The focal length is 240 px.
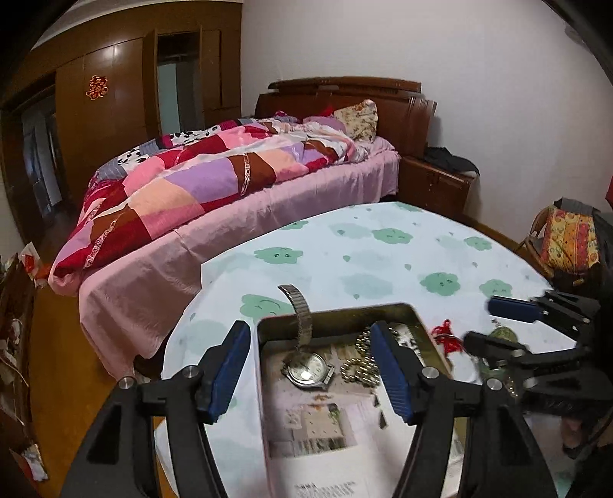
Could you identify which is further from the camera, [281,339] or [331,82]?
[331,82]

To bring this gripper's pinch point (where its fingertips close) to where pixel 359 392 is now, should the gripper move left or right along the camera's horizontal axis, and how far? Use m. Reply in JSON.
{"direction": "right", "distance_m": 0.044}

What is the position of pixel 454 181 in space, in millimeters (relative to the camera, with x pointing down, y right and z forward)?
(-528, 932, 1233)

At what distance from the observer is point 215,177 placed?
74.7 centimetres

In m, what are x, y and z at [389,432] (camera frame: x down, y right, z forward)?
(0.138, 0.066, 0.149)

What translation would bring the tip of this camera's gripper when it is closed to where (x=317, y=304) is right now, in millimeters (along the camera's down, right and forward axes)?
(10, 10, 131)

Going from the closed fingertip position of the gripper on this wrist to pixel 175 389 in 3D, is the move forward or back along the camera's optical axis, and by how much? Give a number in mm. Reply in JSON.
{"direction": "back", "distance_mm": 67}

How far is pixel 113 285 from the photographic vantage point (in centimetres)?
50.0

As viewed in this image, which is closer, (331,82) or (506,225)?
(506,225)

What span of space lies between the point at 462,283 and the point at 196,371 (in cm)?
34.1

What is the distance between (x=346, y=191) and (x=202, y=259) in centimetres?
77.4

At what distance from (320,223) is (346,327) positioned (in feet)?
0.698

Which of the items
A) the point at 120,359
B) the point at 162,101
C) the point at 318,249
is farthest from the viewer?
the point at 162,101

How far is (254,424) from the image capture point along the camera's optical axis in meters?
0.151

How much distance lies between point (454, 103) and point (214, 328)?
199.5 cm

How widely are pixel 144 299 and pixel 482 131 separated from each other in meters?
2.158

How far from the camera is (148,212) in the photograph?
595mm

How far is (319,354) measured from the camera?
0.211 m

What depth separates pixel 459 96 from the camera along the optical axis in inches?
45.00

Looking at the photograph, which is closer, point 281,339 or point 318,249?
point 281,339

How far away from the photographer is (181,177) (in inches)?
27.46

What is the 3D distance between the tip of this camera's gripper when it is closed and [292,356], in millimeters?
87

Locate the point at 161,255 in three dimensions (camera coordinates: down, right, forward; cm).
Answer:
(-2.7, -43.4, 60.0)

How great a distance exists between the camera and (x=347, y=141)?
121.4 cm

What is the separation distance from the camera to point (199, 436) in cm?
4.7

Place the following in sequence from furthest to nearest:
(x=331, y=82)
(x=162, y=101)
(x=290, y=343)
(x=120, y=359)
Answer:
(x=162, y=101) → (x=331, y=82) → (x=120, y=359) → (x=290, y=343)

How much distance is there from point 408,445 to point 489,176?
6.270 feet
